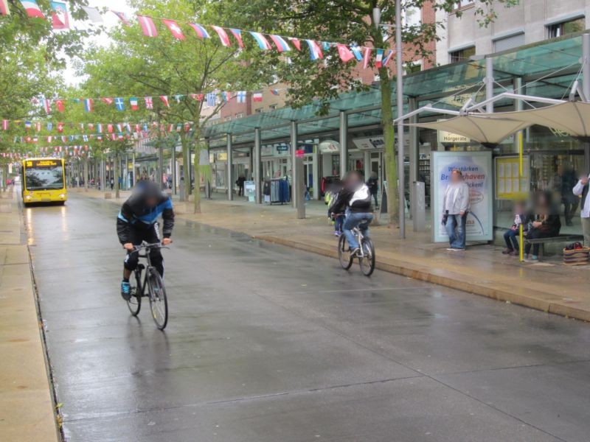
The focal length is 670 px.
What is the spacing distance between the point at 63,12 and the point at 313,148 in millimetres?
28441

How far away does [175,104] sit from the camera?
106 feet

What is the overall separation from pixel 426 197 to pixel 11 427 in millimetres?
25558

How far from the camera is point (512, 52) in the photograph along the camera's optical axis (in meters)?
16.1

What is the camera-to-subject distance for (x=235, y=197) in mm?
45156

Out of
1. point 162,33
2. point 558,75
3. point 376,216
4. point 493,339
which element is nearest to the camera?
point 493,339

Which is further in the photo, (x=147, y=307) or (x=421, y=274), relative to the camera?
(x=421, y=274)

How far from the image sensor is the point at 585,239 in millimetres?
12125

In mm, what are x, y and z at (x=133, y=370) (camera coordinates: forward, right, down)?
(5941, -1428, 1324)

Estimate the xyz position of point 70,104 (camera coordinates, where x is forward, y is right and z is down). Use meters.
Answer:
(49.50, -16.58, -8.63)

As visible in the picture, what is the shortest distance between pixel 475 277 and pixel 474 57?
28.2 ft

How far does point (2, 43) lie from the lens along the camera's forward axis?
1581 centimetres

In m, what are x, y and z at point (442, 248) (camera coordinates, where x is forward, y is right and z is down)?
(14.58, 3.22, 0.60)

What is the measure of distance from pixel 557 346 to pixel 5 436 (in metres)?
5.13

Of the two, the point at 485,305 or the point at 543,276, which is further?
the point at 543,276

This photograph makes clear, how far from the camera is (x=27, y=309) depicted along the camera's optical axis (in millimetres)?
8422

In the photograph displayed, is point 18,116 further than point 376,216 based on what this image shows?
Yes

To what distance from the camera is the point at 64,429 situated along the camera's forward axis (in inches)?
178

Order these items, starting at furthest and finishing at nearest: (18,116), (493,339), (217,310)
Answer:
(18,116), (217,310), (493,339)

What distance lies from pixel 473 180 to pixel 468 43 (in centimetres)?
1193

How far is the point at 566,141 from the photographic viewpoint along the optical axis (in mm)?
13828

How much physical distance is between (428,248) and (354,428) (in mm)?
10525

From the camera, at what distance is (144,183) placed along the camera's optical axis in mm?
7688
